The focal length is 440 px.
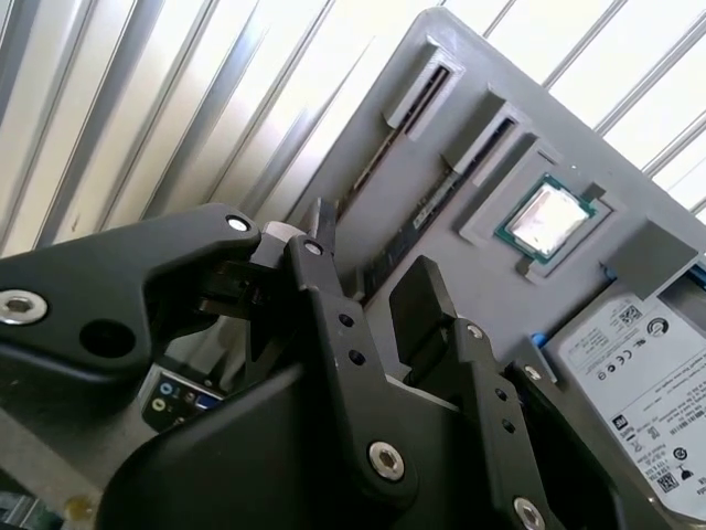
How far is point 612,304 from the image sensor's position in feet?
0.775

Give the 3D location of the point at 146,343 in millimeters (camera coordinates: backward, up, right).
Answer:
(-64, -12, -30)

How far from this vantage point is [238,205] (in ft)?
0.745

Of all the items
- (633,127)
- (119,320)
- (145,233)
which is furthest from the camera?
(633,127)

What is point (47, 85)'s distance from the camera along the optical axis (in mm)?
196

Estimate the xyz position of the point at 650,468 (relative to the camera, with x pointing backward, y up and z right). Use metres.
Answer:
(-0.187, -0.089, 0.130)

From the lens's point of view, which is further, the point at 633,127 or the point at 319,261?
the point at 633,127

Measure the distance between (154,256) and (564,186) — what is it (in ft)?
0.660

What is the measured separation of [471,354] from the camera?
0.112 meters

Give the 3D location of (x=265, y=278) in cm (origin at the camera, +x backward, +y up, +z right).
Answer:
(-10.8, -0.4, -2.1)

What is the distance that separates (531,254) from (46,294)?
0.708ft

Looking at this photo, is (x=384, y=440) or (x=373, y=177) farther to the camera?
(x=373, y=177)

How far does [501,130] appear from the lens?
0.184 meters

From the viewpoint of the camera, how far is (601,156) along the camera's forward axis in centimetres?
21.3

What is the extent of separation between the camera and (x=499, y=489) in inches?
2.68

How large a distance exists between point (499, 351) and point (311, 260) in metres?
0.200

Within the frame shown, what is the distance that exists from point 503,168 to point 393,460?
175 millimetres

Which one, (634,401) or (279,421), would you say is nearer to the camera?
(279,421)

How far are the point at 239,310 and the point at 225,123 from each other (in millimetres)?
130

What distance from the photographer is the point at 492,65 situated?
191mm

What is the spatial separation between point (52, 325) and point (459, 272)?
21.0 cm

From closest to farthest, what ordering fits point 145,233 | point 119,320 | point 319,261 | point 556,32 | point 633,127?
point 119,320
point 145,233
point 319,261
point 556,32
point 633,127

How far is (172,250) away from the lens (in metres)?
0.085
